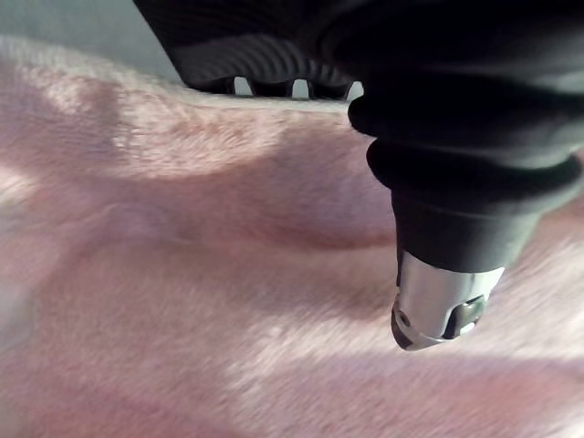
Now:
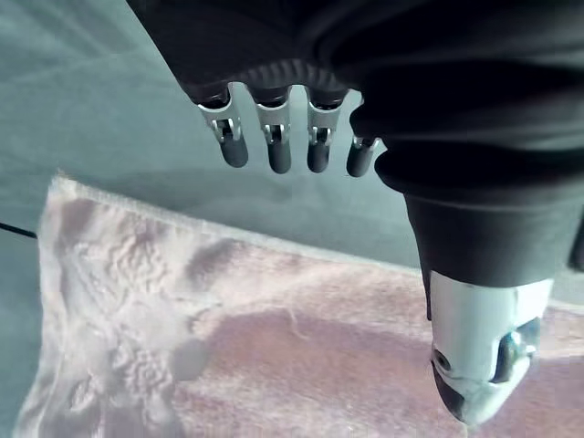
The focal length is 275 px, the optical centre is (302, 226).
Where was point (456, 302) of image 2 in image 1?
on the gripper
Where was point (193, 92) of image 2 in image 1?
on the gripper
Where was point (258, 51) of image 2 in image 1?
on the gripper
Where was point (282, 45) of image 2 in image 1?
on the gripper
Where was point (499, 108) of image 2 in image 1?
on the gripper
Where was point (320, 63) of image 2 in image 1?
on the gripper
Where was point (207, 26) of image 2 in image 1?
on the gripper
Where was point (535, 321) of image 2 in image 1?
on the gripper
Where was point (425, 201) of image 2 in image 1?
on the gripper
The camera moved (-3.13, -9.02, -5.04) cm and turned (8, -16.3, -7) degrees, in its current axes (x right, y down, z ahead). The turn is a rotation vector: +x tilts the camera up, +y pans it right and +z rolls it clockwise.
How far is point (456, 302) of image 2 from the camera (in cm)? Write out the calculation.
In image 1: it moves with the camera, so can't triangulate
Estimated depth ~ 7.7 cm
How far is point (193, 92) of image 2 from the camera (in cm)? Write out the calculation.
In image 1: it moves with the camera, so can't triangulate
Estimated depth ~ 10.7 cm
